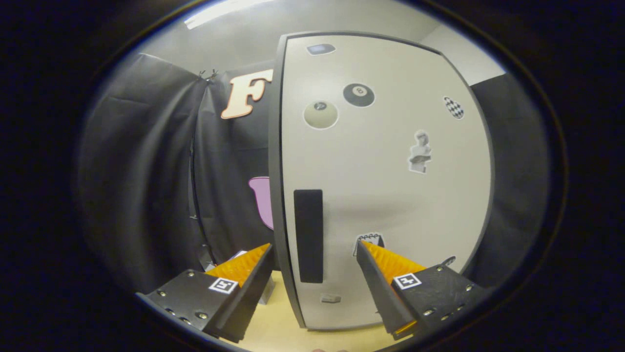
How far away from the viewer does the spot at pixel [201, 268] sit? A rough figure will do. 69 cm.
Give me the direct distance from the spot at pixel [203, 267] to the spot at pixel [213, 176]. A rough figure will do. 71 cm.
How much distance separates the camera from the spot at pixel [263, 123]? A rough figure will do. 74 cm.
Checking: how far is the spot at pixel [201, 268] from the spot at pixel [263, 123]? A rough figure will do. 111 cm.
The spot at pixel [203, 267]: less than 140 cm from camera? Yes.
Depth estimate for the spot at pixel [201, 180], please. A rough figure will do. 76 cm.
